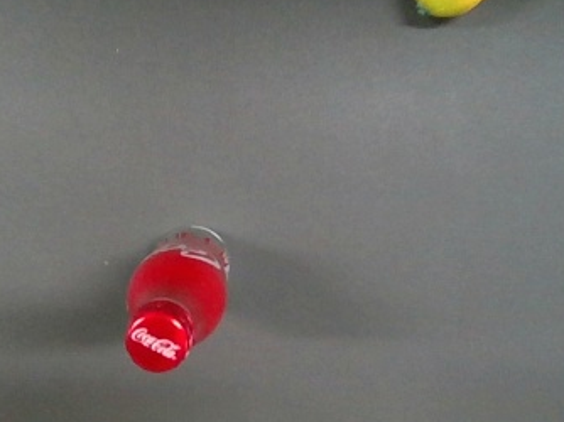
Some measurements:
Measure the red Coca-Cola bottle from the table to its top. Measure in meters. 0.19 m
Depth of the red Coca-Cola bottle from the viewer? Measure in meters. 0.29 m
